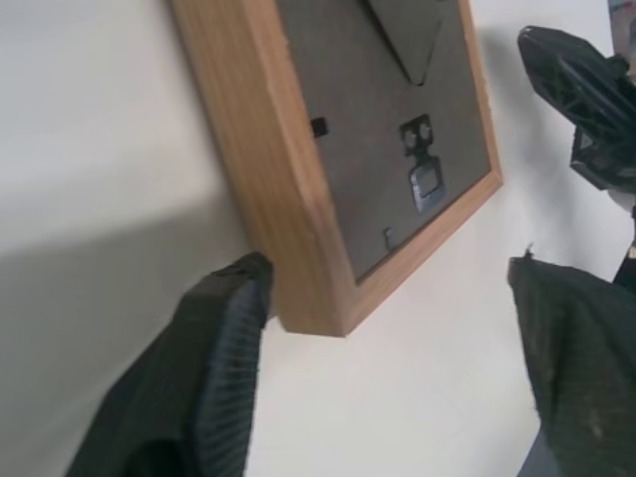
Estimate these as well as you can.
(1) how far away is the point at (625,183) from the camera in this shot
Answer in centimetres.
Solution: about 26.3 cm
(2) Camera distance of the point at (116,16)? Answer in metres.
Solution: about 0.104 m
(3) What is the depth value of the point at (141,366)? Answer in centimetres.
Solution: about 7.0 cm
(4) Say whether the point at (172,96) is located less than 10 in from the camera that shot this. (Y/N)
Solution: Y
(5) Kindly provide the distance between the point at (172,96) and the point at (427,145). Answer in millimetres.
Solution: about 77 mm
